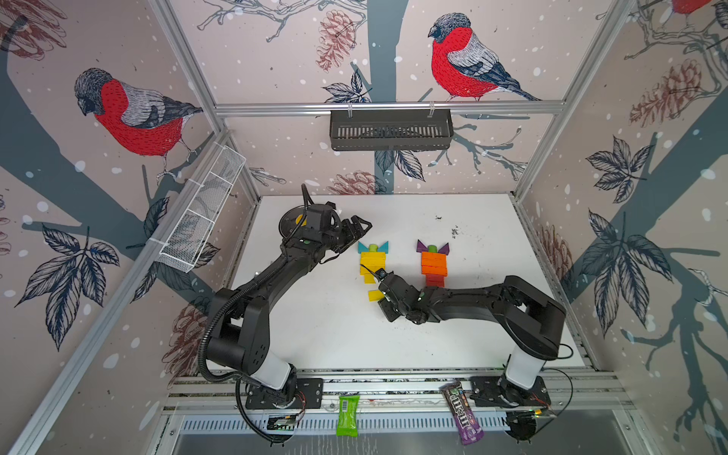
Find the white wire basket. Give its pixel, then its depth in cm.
(193, 228), 84.3 cm
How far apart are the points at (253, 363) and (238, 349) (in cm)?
3.3
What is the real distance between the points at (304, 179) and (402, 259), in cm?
56.0
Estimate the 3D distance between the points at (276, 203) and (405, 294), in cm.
78.1
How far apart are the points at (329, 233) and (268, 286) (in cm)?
26.5
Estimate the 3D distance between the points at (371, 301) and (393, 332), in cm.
12.2
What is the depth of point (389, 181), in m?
1.226
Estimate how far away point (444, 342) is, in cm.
84.2
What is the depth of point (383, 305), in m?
0.808
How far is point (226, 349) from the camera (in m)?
0.448
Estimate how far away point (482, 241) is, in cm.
107.5
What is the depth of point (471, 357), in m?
0.815
